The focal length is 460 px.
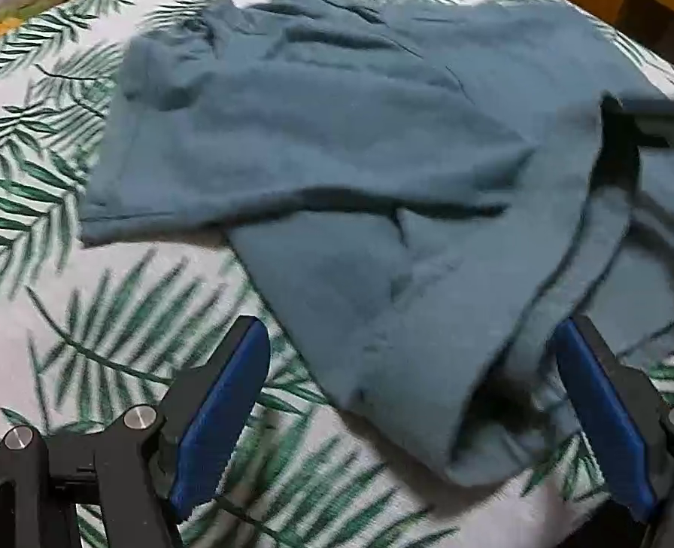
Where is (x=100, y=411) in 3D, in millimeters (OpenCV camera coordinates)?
(-83, 49, 143)

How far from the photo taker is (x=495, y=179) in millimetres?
184

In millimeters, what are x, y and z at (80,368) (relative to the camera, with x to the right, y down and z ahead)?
(-95, 37, 151)

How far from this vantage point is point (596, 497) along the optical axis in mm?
123

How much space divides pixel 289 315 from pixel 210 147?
0.302 ft

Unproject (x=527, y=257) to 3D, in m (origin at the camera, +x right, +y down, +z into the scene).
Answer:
(0.067, -0.005, 0.154)

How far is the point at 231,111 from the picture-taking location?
214 mm

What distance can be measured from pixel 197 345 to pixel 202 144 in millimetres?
95

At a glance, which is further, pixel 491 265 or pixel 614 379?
pixel 491 265

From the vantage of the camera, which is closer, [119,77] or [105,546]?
[105,546]

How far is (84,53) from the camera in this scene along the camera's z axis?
27.5 centimetres

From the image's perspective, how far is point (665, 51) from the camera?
1.118 metres

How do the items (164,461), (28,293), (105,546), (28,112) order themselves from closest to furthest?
(164,461), (105,546), (28,293), (28,112)

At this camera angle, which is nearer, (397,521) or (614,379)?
(614,379)

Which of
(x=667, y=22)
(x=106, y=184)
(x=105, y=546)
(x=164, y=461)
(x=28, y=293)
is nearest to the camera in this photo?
(x=164, y=461)

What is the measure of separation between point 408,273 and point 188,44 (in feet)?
0.681

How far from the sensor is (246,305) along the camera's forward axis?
0.167 metres

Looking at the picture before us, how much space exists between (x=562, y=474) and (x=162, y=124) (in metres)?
0.223

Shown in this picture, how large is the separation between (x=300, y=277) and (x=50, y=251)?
0.116m

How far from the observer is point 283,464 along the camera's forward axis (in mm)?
136

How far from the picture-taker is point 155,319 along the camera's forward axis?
0.163 metres

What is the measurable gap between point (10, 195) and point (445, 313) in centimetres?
21.9

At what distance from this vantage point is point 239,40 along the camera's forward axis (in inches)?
9.87
